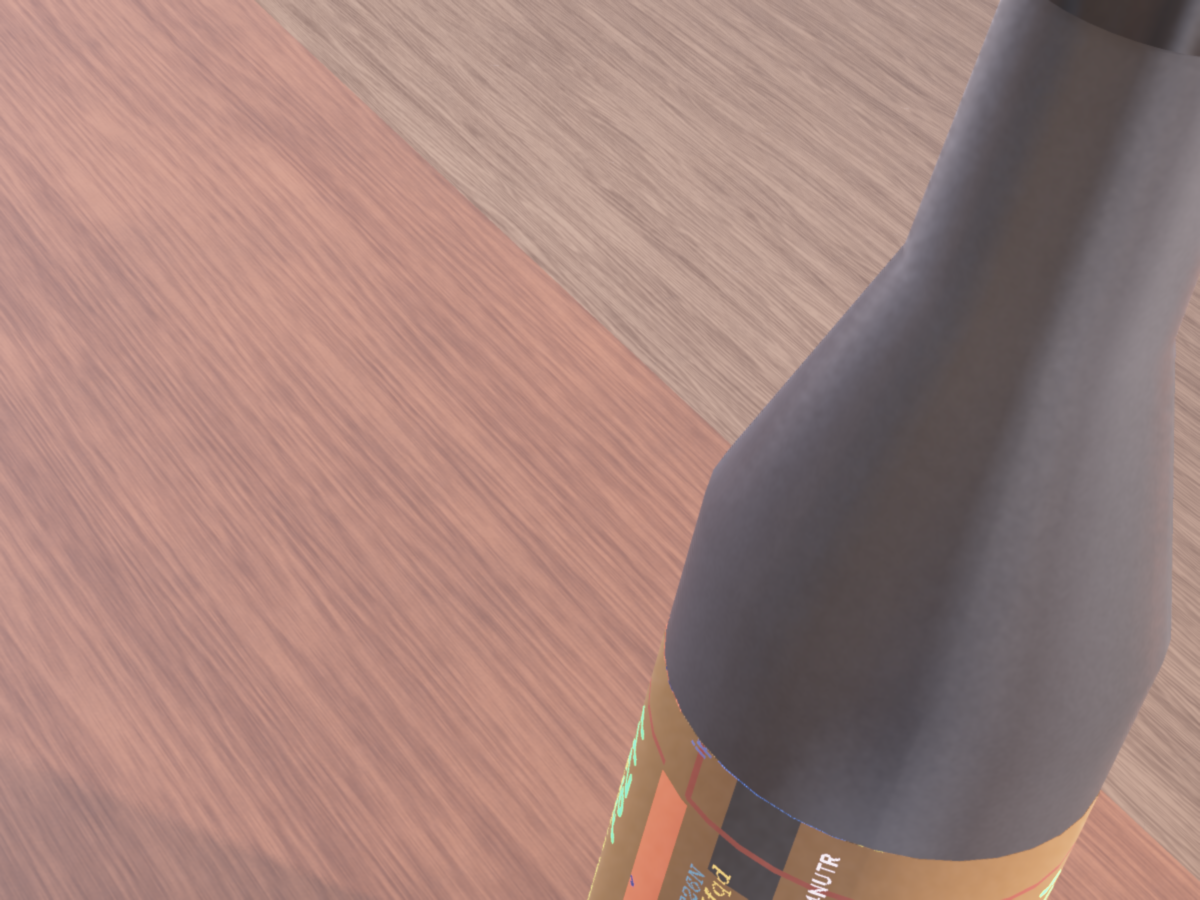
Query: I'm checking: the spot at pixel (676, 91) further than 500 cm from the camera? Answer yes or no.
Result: No
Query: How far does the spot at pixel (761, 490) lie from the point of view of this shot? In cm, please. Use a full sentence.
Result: The spot at pixel (761, 490) is at a depth of 23.3 cm.
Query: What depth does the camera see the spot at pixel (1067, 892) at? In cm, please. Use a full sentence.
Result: The scene depth at the spot at pixel (1067, 892) is 39.7 cm.
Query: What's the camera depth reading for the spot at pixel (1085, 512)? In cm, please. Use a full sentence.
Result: The z-distance from the camera to the spot at pixel (1085, 512) is 21.7 cm.
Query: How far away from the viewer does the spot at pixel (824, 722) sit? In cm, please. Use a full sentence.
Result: The spot at pixel (824, 722) appears at a camera distance of 22.9 cm.
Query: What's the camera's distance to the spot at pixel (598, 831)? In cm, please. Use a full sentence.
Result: The spot at pixel (598, 831) appears at a camera distance of 38.6 cm.
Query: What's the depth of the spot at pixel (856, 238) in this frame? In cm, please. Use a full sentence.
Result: The estimated depth of the spot at pixel (856, 238) from the camera is 200.7 cm.
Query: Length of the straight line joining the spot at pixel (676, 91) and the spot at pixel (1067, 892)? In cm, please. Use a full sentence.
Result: Measured in 3D, the distance from the spot at pixel (676, 91) to the spot at pixel (1067, 892) is 186.4 cm.
